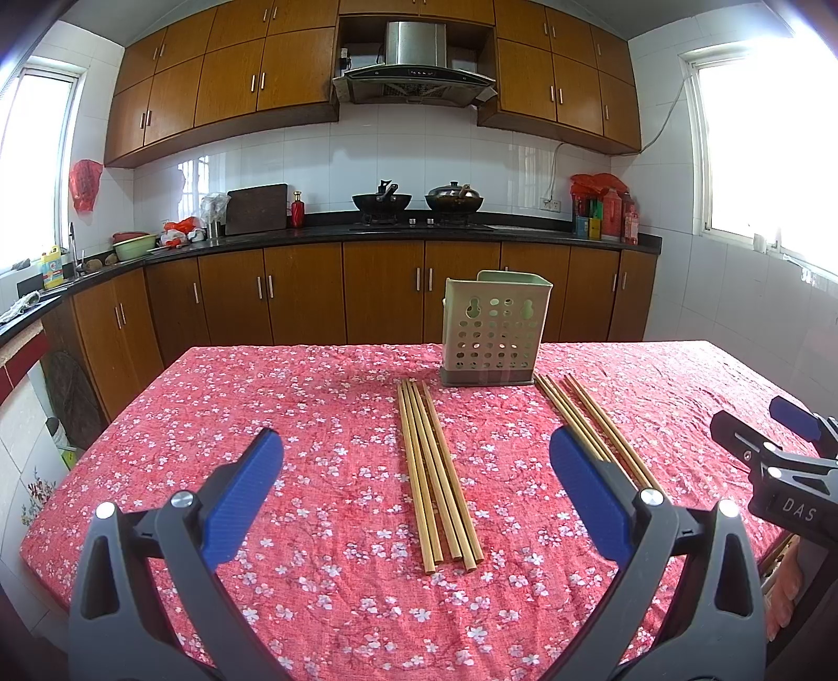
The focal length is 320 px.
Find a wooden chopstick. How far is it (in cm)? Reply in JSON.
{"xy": [434, 417], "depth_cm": 35.0}
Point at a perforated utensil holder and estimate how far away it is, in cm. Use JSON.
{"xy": [493, 320], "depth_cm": 38.5}
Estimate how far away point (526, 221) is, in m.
1.998
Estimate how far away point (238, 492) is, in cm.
7.3
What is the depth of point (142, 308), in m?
1.239
